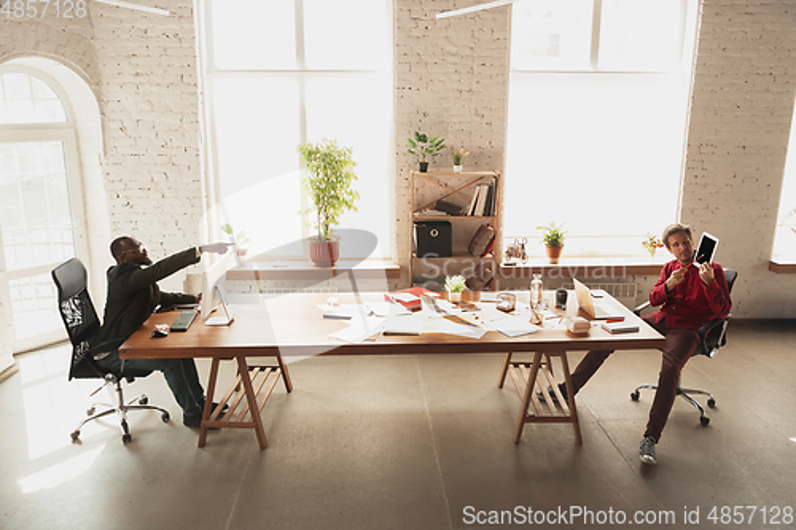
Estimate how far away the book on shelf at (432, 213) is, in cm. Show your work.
Endpoints: (414, 213), (446, 213)
Physical span ≈ 32.2 cm
Apparent span = 446 - 414 = 32 px
Focal length ≈ 580 px
Distance from the camera = focal length · physical span / apparent span = 580 · 32.2 / 32 = 583.6 cm
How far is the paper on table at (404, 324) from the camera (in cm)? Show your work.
Endpoints: (383, 325), (421, 325)
Physical span ≈ 25.3 cm
Apparent span = 421 - 383 = 38 px
Distance from the camera = focal length · physical span / apparent span = 580 · 25.3 / 38 = 386.2 cm
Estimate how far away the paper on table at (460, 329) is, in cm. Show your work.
Endpoints: (440, 321), (486, 332)
Physical span ≈ 30.7 cm
Apparent span = √((486 - 440)² + (332 - 321)²) = 47 px
Distance from the camera = focal length · physical span / apparent span = 580 · 30.7 / 47 = 378.9 cm
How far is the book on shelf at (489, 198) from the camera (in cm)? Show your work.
Endpoints: (493, 183), (488, 216)
Physical span ≈ 32.6 cm
Apparent span = √((493 - 488)² + (216 - 183)²) = 33 px
Distance from the camera = focal length · physical span / apparent span = 580 · 32.6 / 33 = 573.0 cm
